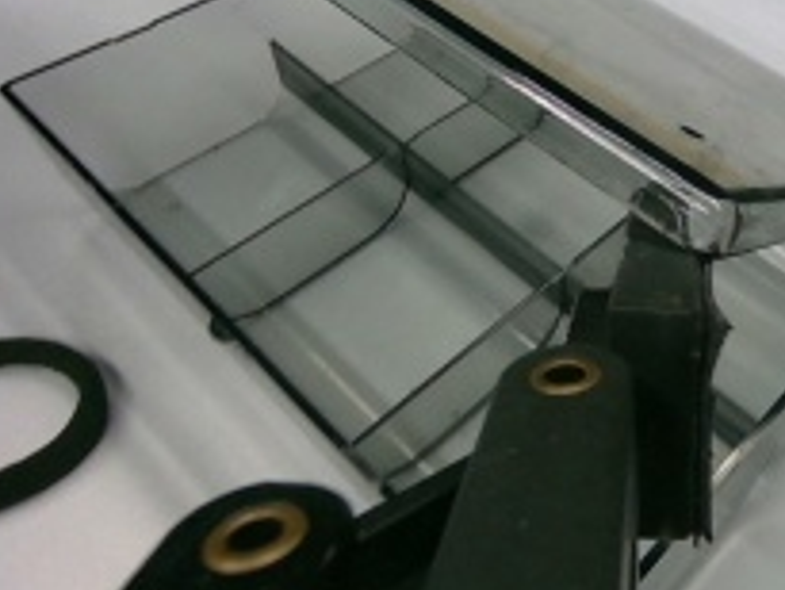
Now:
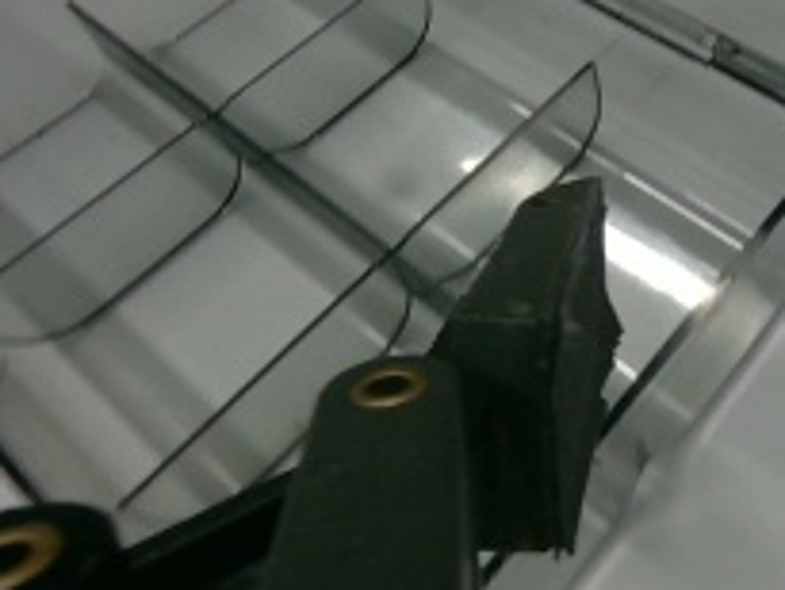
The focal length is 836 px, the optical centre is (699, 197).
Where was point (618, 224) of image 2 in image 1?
[724, 277]
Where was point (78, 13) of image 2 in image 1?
[278, 50]
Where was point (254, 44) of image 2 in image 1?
[405, 95]
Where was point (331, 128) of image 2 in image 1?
[476, 173]
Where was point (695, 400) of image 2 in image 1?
out of view
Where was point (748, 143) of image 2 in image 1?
out of view
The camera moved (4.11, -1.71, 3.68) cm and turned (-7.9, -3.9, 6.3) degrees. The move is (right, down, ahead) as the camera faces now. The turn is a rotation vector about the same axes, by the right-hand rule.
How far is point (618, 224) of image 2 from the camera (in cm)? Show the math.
In image 1: (724, 277)
Lens distortion: small
Without the rotation = (724, 277) rotated by (7.9, 3.9, -6.3) degrees = (783, 155)
Disparity in x = 783 − 618 = 165 px
Pixels from centre = 783 − 699 = 84 px
Depth = (focal length × move right − pixels from centre × move ahead) ÷ disparity = (836 × 4.11 − 84 × 3.68) ÷ 165 = (3435.96 − 309.12) ÷ 165 = 3126.84 ÷ 165 = 19.0 cm
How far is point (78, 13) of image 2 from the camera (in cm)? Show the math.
In image 1: (278, 50)
Lens distortion: small
Without the rotation = (278, 50) rotated by (7.9, 3.9, -6.3) degrees = (316, -21)
Disparity in x = 316 − 78 = 238 px
Pixels from centre = 316 − 699 = -383 px
Depth = (focal length × move right − pixels from centre × move ahead) ÷ disparity = (836 × 4.11 − (-383) × 3.68) ÷ 238 = (3435.96 − (-1409.44)) ÷ 238 = 4845.4 ÷ 238 = 20.4 cm
